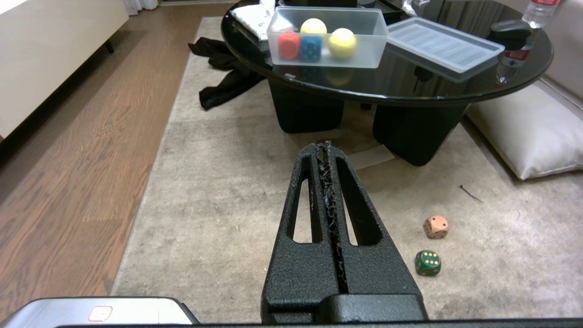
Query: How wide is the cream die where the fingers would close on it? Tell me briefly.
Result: roughly 2.5 inches
